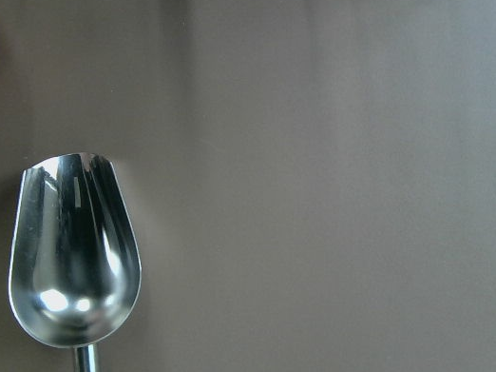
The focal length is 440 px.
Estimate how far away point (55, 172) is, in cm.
34.8
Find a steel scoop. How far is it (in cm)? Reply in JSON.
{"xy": [72, 252], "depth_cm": 33.9}
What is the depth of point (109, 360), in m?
0.361
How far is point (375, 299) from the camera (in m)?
0.374
